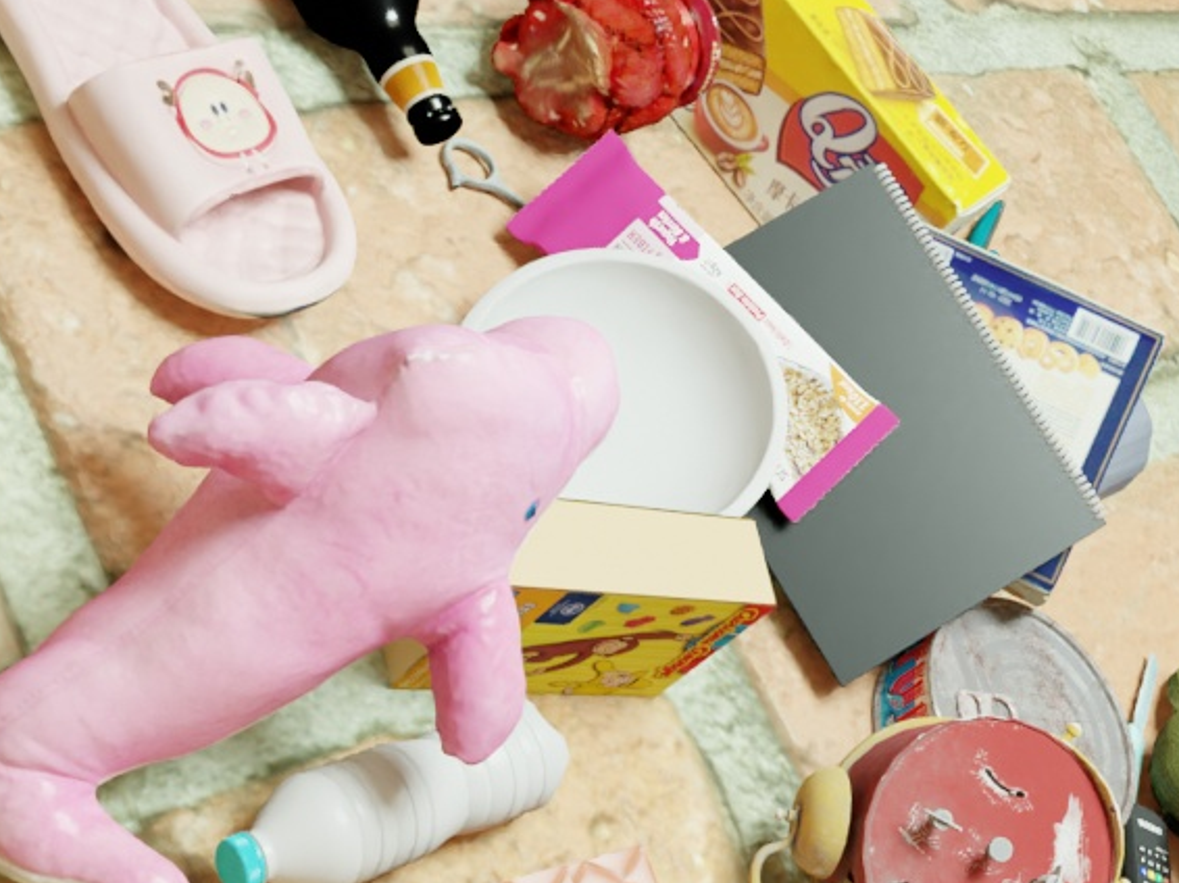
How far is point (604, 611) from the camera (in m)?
0.742
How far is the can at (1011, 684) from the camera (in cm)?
91.4
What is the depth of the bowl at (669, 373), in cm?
84.2
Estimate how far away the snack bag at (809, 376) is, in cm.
89.0
